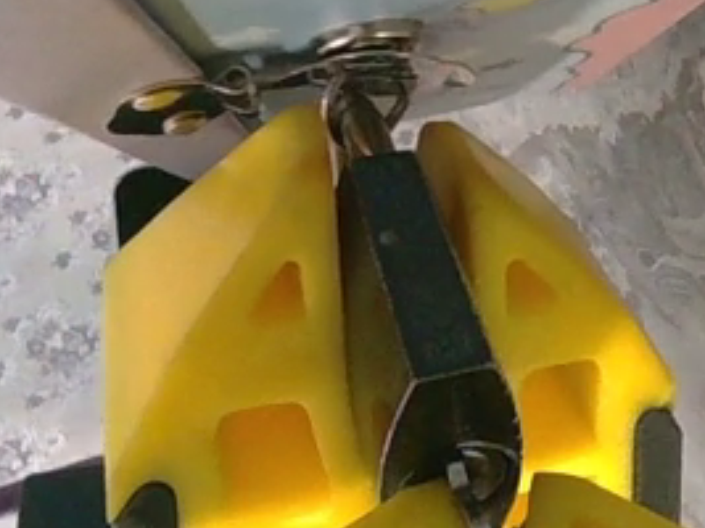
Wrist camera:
[request] Roughly how far is the point at 613,310 from the tiny black padlock at pixel 407,273 in the actual scene? Measure in mm.
[reply] 26 mm
[request] Give me the range from the camera to the point at 138,77.
A. 48 mm B. 226 mm C. 104 mm
[reply] C
[request] Distance between the thin metal key at pixel 487,497 and the point at 252,201 please
A. 36 mm B. 70 mm C. 9 mm D. 18 mm
[reply] A
[request] How long would a straight line from the point at 178,67 to the point at 661,481 be?
A. 44 mm B. 68 mm
[reply] B
[request] Nearer to camera: the point at 532,130, or the thin metal key at pixel 487,497?
A. the thin metal key at pixel 487,497 B. the point at 532,130
[reply] A
[request] I'm wondering how far the point at 138,77 is from the point at 532,130.
A. 177 mm B. 260 mm
[reply] B
[request] More than 200 mm between the camera and the tiny black padlock at pixel 407,273?
A. No B. Yes
[reply] A
